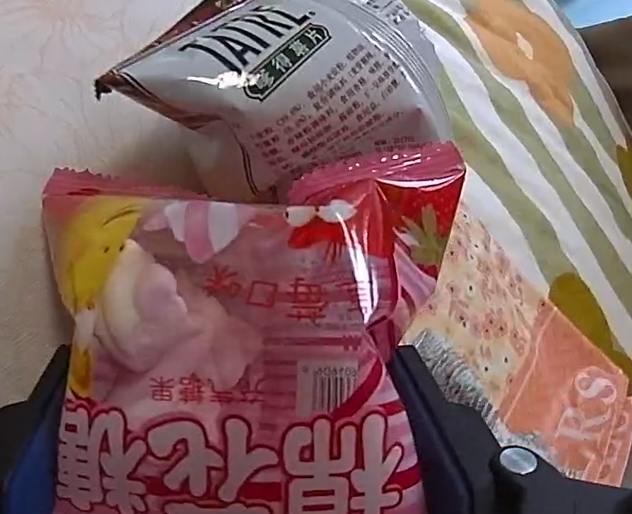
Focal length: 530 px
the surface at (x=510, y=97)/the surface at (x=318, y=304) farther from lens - The surface at (x=510, y=97).
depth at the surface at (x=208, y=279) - 9.5 cm.
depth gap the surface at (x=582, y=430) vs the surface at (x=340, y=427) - 13.5 cm.
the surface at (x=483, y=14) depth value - 70.3 cm.
